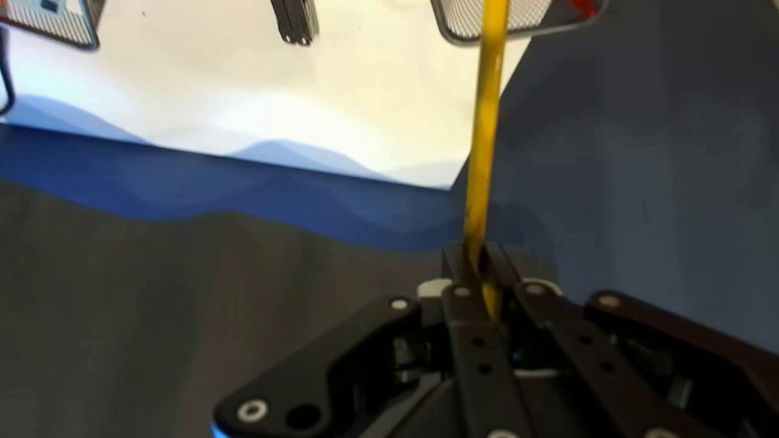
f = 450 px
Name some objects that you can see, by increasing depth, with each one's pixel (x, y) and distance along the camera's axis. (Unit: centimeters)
black mesh tray: [75, 29], 33.8 cm
white paper sheet: [380, 93], 51.6 cm

